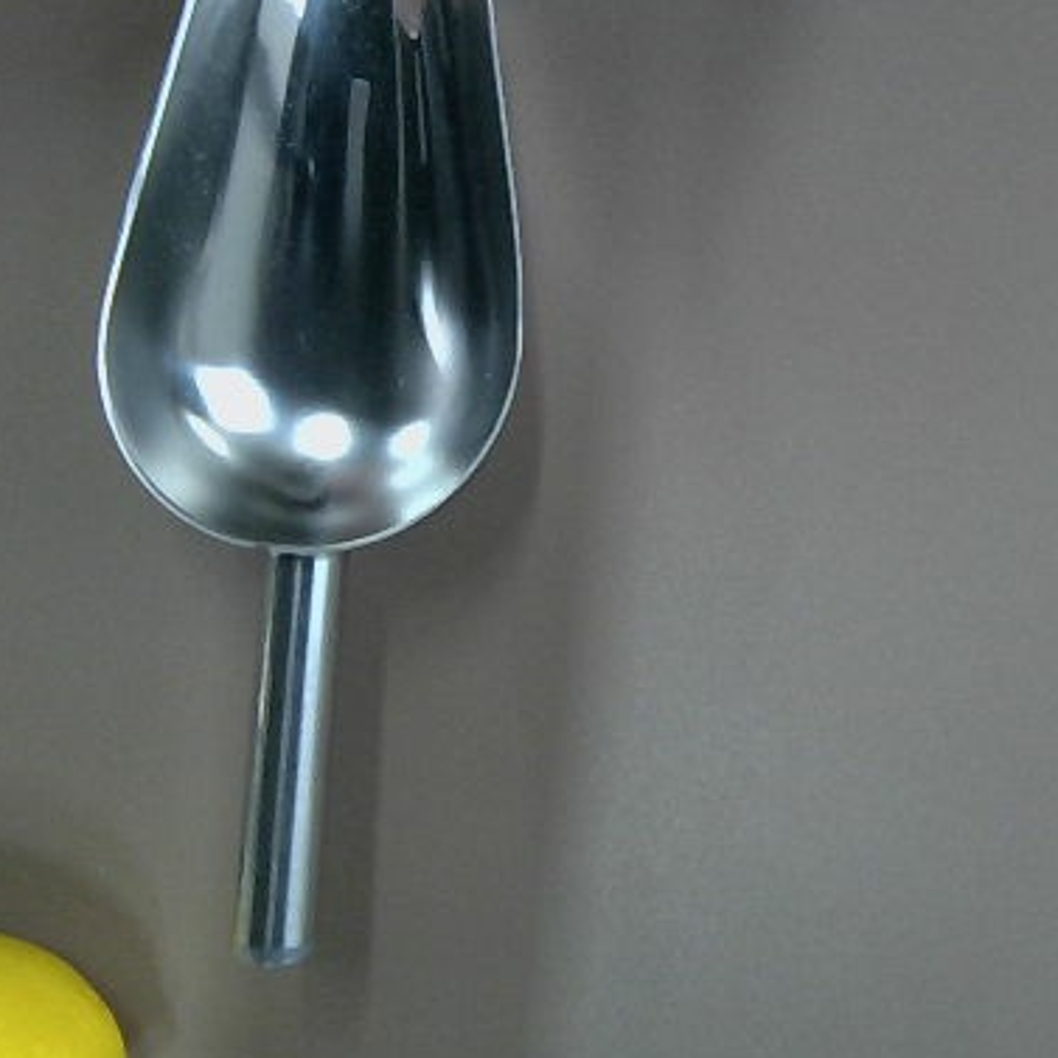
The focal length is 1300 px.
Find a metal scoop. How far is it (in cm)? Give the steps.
Position in the image: (312, 307)
Edges: (124, 453), (484, 453)
Size in the image = 484 - 124 = 360 px
Physical size ≈ 8.1 cm
Distance from the camera = focal length × physical size / size in the image = 1300 × 8.1 / 360 = 29.2 cm
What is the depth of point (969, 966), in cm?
34.6
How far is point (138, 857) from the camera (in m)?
0.357
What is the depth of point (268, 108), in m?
0.302
